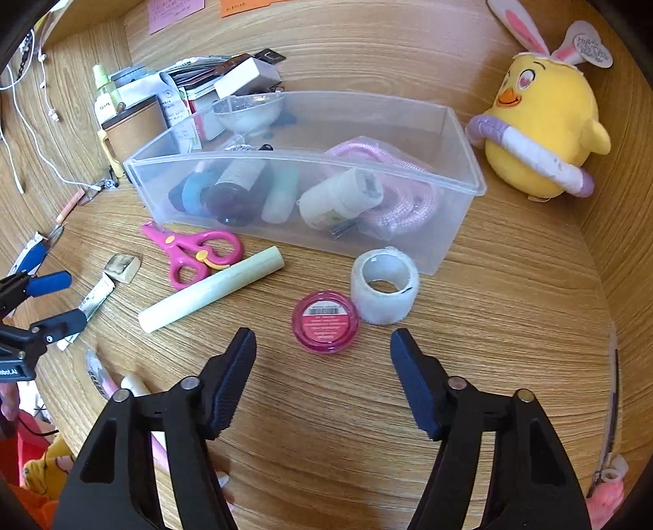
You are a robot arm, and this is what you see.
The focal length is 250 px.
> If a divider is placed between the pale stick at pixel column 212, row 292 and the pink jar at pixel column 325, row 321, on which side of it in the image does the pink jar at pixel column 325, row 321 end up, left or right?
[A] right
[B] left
A
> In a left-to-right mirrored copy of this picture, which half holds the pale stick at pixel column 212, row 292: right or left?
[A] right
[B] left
A
